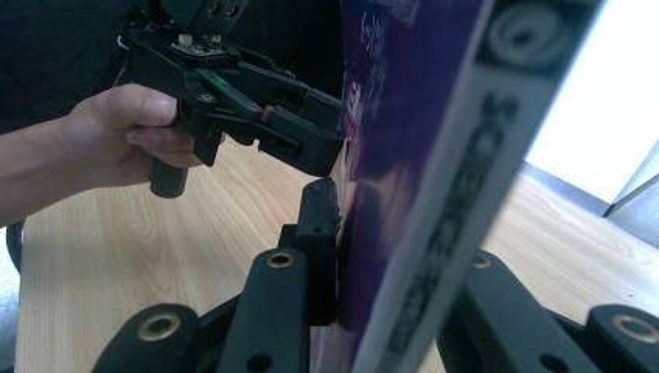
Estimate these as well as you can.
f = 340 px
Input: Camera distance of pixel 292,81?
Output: 22.5 centimeters.
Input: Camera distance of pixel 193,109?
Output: 15.6 centimeters.
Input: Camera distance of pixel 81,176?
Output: 23.9 centimeters.
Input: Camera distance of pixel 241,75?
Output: 21.4 centimeters.
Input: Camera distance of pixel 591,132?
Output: 145.9 centimeters.
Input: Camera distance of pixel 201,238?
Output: 34.0 centimeters.
